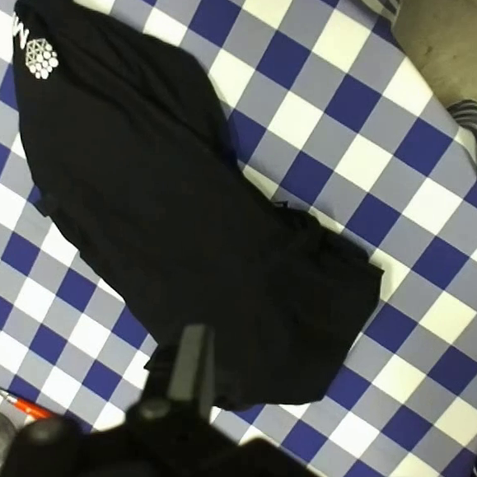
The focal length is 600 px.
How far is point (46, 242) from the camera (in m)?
0.739
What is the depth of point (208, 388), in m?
0.136
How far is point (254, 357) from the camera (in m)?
0.664
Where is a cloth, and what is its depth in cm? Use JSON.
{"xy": [222, 260], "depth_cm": 65.0}
